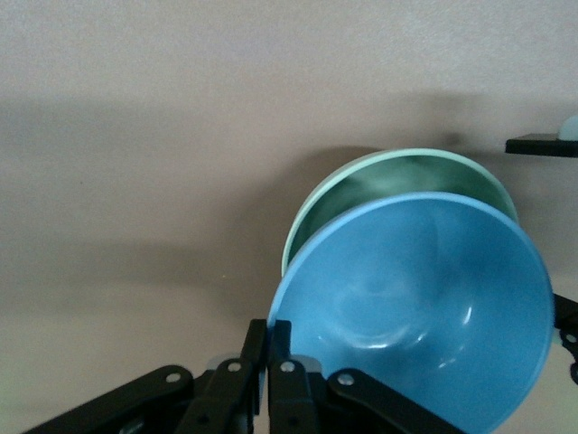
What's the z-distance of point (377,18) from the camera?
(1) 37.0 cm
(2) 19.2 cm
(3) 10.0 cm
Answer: (2)
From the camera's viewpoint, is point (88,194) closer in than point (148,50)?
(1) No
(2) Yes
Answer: (1)
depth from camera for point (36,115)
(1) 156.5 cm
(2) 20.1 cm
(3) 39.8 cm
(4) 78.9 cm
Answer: (2)
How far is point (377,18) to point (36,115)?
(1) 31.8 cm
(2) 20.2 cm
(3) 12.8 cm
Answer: (2)
